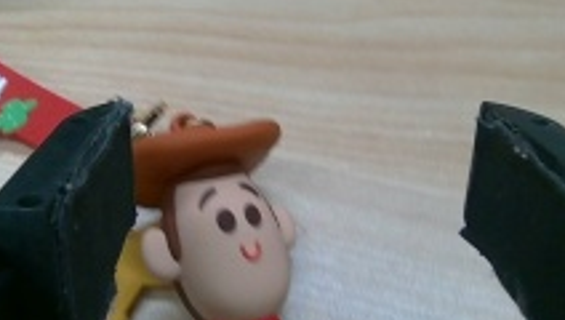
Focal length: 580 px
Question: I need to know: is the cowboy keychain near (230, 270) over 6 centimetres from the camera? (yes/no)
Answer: Yes

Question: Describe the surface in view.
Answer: It is a pale surface with a light wood-grain look.

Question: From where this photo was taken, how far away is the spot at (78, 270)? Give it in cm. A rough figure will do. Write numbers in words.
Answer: Seven centimetres

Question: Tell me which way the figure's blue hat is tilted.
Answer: The figure's hat isn't blue; it is an orange-brown, and its brim slopes up toward the right.

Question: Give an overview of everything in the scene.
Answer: A figure with a smiling face and a brown hat lies on a pale surface, with a metal fitting near the top of the hat. A red strap with a green and white pattern is at the left. Two dark gripper fingers frame the view on either side.

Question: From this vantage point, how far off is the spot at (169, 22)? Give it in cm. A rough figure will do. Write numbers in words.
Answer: Nineteen centimetres

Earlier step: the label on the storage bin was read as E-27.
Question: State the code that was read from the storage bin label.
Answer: The storage bin label was read as E-27.

